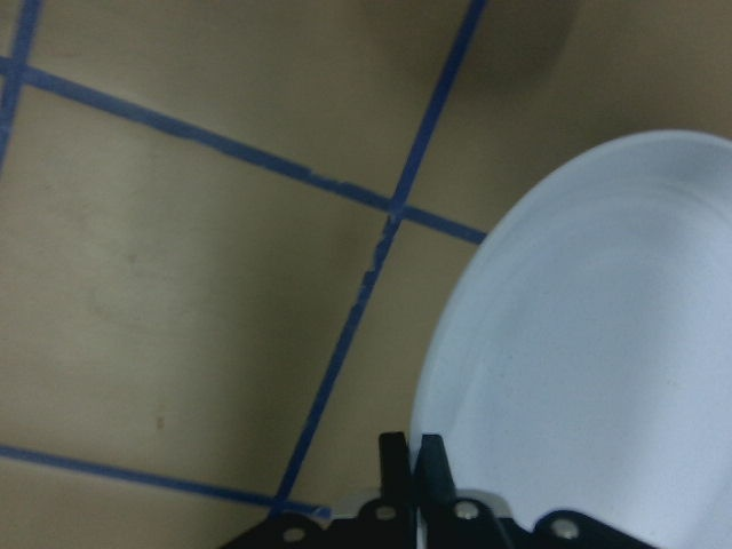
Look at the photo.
What's the range from the camera to the spot at pixel (365, 247)?
[A] 0.37 m [B] 0.17 m [C] 0.53 m [D] 0.25 m
A
Which is farther from the spot the photo was taken from, the spot at pixel (530, 413) or the spot at pixel (1, 426)?
[A] the spot at pixel (530, 413) [B] the spot at pixel (1, 426)
B
The spot at pixel (170, 141) or the spot at pixel (315, 470): which one is farther away from the camera?
[A] the spot at pixel (170, 141) [B] the spot at pixel (315, 470)
B
How much is the distance from the spot at pixel (667, 257) to the spot at pixel (315, 470)?
[A] 0.30 m [B] 0.17 m [C] 0.55 m [D] 0.98 m
A
What's the camera depth reading for the spot at pixel (251, 474)?
[A] 1.86 m [B] 0.86 m [C] 0.40 m [D] 0.19 m
C
